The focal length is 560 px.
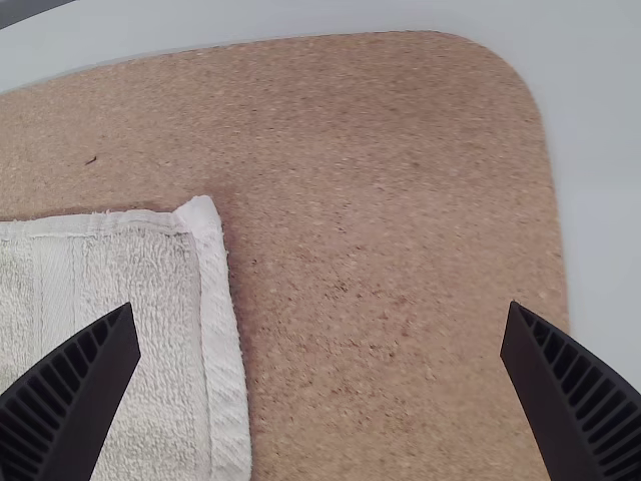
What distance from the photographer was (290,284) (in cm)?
18.6

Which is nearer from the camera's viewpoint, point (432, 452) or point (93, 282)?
point (432, 452)

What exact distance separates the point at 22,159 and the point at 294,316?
5.79 inches

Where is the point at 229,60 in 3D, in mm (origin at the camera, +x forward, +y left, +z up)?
(211, 40, 79)

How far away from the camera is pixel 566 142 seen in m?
0.189

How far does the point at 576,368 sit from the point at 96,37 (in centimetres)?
24.5

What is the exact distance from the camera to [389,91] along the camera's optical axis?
199mm

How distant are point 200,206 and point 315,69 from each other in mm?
70

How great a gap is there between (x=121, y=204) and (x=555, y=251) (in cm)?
16.1

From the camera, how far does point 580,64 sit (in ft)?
0.644

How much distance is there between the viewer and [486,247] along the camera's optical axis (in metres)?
0.181

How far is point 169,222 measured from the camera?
0.635 ft

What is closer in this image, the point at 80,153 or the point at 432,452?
the point at 432,452

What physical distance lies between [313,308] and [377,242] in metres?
0.031

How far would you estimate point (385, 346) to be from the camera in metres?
0.177

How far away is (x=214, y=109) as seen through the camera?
206 millimetres

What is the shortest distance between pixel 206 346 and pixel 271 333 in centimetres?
2.2

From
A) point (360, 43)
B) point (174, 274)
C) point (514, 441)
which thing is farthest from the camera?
point (360, 43)

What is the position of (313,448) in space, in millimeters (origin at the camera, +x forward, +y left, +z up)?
(172, 4, -64)

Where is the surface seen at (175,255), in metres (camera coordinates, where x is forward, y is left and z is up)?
(0.187, 0.053, -0.001)

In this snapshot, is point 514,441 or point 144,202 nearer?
point 514,441

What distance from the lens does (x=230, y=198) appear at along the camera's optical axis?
19.5 cm

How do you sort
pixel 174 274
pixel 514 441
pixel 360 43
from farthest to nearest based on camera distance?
pixel 360 43, pixel 174 274, pixel 514 441
